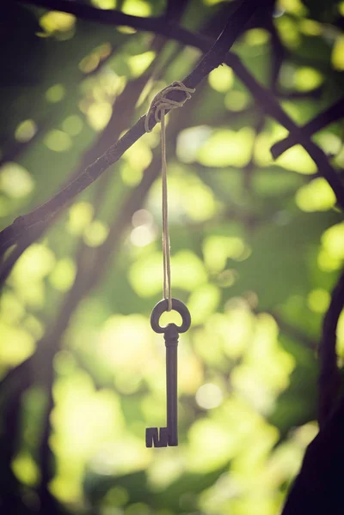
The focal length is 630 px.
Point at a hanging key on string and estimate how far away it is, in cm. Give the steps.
Pixel: (168, 299)
Endpoints: (165, 446), (168, 86)
Size in pixels = √((168 - 165)² + (446 - 86)²) = 360 px
True size ≈ 21.6 cm
Distance from the camera = focal length × true size / size in pixels = 630 × 21.6 / 360 = 37.8 cm
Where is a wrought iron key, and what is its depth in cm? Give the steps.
Pixel: (171, 372)
Endpoints: (164, 446), (173, 299)
Size in pixels = √((173 - 164)² + (446 - 299)²) = 147 px
True size ≈ 8.9 cm
Distance from the camera = focal length × true size / size in pixels = 630 × 8.9 / 147 = 38.1 cm
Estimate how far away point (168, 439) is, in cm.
37.9
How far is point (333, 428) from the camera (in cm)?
49.5
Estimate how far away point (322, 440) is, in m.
0.498
